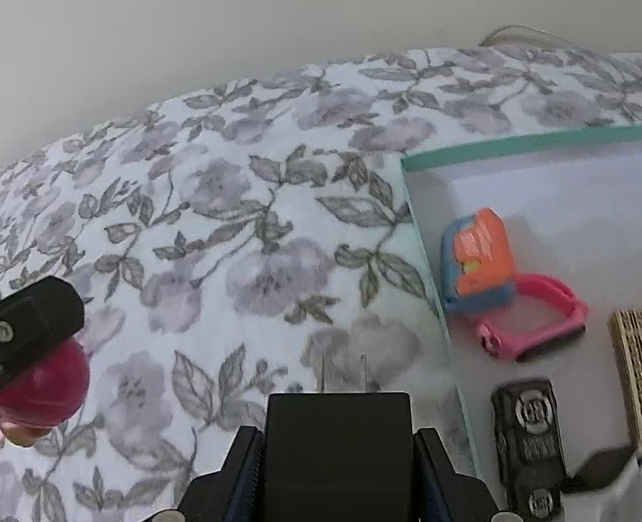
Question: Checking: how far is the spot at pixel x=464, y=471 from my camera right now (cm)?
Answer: It's about 19.9 cm away.

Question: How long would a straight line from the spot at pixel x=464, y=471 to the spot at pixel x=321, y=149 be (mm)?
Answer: It's about 281 mm.

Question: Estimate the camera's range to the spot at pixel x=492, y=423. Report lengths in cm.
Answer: Roughly 20.8 cm.

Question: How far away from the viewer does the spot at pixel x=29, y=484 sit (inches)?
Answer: Maybe 9.8 in.

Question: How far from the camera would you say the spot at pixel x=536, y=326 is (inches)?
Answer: 9.2 in from the camera.

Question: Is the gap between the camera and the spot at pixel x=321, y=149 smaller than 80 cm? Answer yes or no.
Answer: Yes

